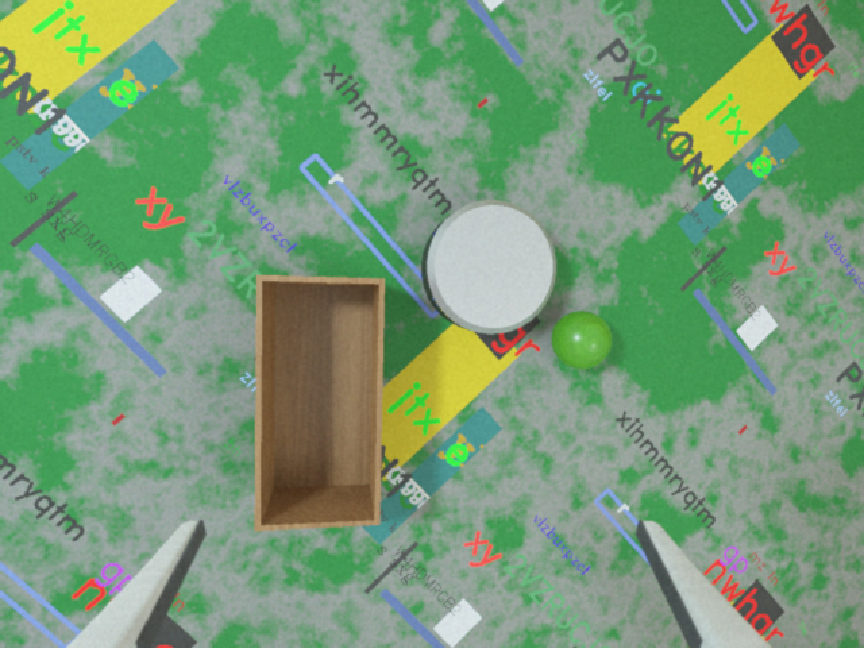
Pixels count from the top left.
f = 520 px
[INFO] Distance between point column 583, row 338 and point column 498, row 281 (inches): 2.6
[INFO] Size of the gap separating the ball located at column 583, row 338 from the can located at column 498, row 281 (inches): 0.7
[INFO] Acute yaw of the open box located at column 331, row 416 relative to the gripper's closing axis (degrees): 89
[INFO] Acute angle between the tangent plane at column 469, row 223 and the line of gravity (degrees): 90
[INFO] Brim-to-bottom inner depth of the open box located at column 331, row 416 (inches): 2.3
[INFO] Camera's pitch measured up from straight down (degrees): 10
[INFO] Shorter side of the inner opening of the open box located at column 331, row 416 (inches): 2.5
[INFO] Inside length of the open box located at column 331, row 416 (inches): 5.3
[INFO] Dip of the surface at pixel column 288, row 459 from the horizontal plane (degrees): 0
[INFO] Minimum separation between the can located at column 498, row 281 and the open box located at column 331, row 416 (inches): 1.2
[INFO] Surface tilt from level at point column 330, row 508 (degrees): 90
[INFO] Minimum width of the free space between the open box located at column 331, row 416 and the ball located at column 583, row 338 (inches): 4.6
